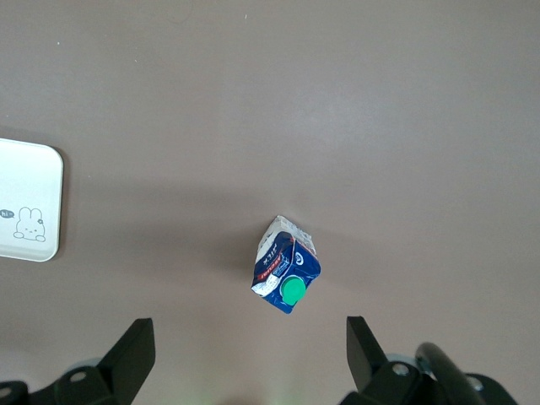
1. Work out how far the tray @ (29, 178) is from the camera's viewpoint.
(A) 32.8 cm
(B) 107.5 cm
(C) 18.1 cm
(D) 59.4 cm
D
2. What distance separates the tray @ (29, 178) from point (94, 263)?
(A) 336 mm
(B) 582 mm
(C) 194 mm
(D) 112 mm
C
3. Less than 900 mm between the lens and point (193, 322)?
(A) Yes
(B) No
A
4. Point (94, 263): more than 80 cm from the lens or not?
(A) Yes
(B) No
B
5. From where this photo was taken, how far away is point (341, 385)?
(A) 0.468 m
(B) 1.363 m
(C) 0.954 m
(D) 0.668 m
D
